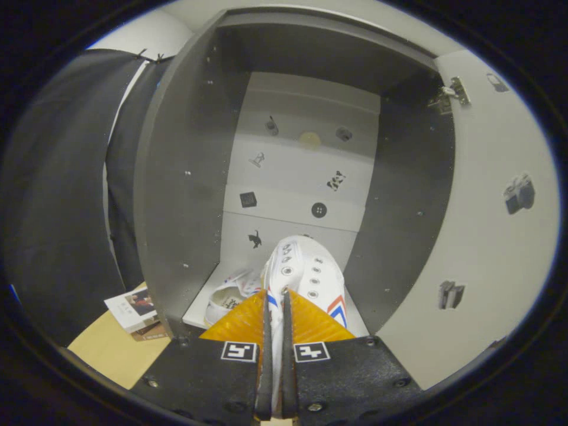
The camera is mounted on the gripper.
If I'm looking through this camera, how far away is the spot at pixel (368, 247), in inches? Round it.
Around 16 inches.
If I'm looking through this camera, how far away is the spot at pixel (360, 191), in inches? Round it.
Around 18 inches.
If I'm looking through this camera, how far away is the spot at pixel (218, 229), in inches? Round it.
Around 18 inches.
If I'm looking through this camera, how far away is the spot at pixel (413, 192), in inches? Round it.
Around 11 inches.
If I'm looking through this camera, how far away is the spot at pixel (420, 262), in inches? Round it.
Around 9 inches.
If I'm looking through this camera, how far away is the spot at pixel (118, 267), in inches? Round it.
Around 29 inches.
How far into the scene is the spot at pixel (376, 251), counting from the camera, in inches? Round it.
Around 14 inches.
